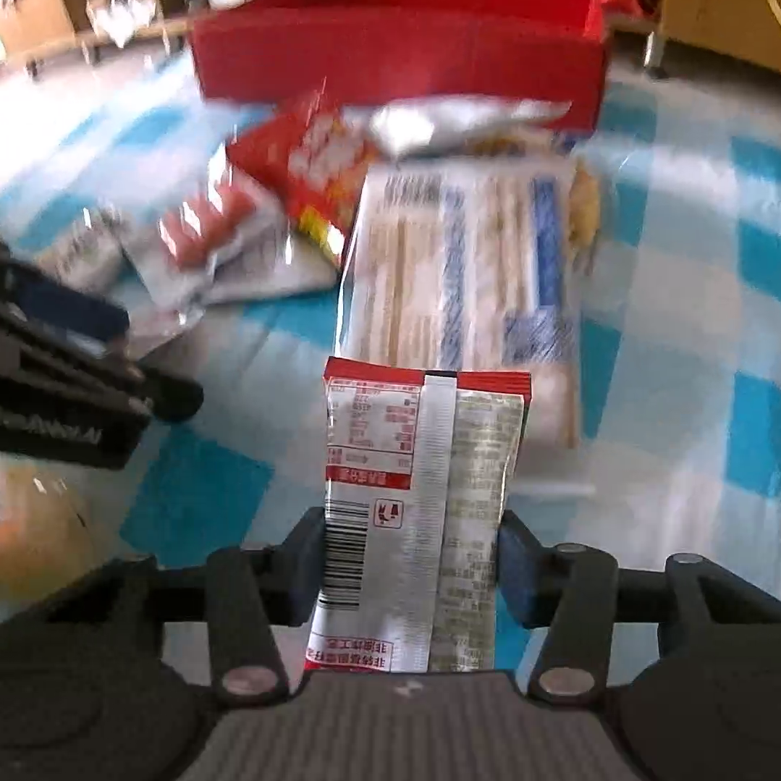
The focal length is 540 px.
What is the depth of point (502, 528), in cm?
12.1
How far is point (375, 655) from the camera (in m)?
0.119
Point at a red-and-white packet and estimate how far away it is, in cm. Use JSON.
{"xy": [420, 449], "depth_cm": 12.8}
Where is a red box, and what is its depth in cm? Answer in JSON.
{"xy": [380, 38], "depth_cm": 27.8}
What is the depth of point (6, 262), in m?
0.156
